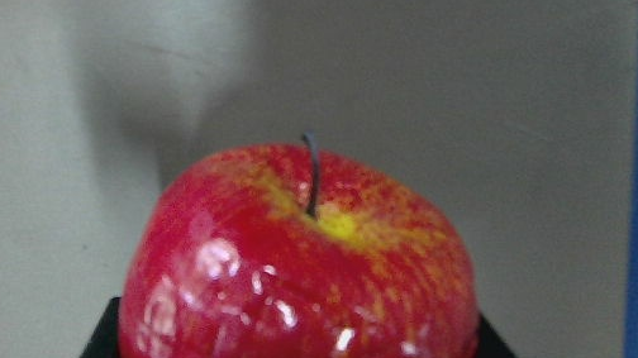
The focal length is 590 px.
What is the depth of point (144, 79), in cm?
18.2
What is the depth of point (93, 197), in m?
0.193
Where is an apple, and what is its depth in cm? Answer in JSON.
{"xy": [295, 277], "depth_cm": 11.8}
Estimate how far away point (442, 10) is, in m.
0.173
